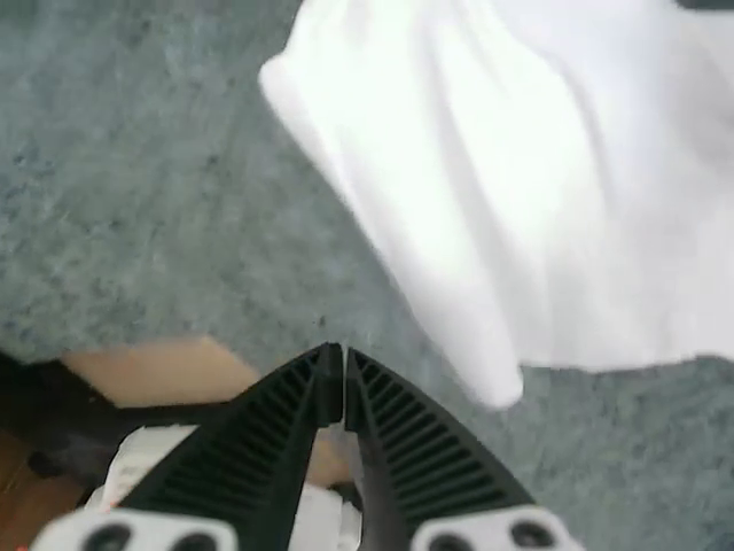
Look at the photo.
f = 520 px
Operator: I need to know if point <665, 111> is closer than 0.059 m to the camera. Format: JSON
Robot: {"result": false}
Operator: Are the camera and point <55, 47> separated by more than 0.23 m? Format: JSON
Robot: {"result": false}
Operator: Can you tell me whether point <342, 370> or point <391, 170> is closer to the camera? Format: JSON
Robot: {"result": "point <342, 370>"}
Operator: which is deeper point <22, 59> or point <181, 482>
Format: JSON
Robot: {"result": "point <22, 59>"}
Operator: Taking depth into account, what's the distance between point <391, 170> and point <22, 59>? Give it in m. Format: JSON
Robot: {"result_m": 0.103}
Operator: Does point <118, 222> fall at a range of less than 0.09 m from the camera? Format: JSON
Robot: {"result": false}
